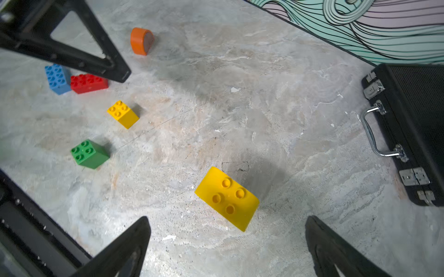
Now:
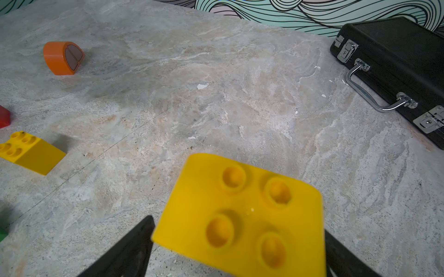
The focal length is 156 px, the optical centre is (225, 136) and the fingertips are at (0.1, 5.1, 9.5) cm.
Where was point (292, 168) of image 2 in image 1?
[280, 175]
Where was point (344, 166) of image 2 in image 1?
[320, 186]
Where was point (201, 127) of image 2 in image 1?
[226, 124]
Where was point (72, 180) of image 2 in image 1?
[141, 137]
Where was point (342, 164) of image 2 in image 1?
[319, 184]
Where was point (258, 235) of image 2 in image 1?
[227, 204]
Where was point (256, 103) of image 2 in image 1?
[272, 117]
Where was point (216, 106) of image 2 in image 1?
[241, 110]
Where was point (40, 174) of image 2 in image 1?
[125, 128]
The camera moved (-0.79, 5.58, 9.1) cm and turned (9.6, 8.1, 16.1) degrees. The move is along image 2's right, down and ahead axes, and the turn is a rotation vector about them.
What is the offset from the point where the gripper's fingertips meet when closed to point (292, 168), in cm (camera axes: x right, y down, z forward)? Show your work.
In image 1: (280, 175)
Lens distortion: small, but non-square pixels can throw off triangulation
Depth by eye ~ 23.2 cm
Right of the camera ~ 9.9 cm
Down from the camera ~ 4.4 cm
From the fingertips = (right, down, depth) - fingertips = (9.9, 4.4, 23.2) - (0.1, 5.1, 9.5) = (9.8, -0.7, 13.7) cm
Would the fingertips close on that exact spot? no
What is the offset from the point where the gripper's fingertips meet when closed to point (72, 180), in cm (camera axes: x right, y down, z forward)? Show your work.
In image 1: (141, 137)
Lens distortion: small
Corrected for the turn = (141, 137) rotated by (-9.6, -8.1, -16.1) degrees = (115, 194)
Shift in x = 115 - 72 = 43 px
Pixels from centre = 115 - 225 = -110 px
Depth = (focal length * move right - pixels from centre * move ahead) / shift = (156 * (-0.79) - (-110) * 9.1) / 43 = (-123.24 - (-1001)) / 43 = 877.76 / 43 = 20.4 cm
Right of the camera ~ -20.1 cm
Down from the camera ~ 5.3 cm
From the fingertips = (right, down, depth) - fingertips = (-20.1, 5.3, 20.4) - (0.1, 5.1, 9.5) = (-20.2, 0.2, 10.9) cm
Would the fingertips close on that exact spot? no
